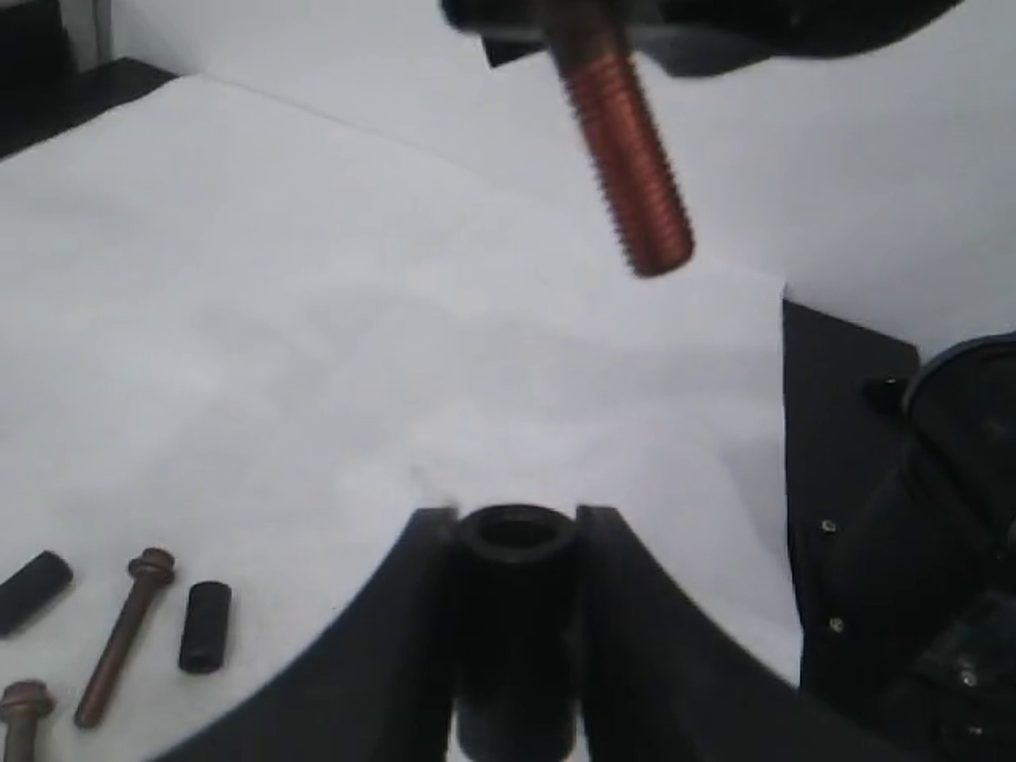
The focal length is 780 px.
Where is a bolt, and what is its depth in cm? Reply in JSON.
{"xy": [150, 570], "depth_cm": 37.6}
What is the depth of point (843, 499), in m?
0.532
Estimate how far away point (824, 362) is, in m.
0.676
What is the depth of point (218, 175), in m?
0.726
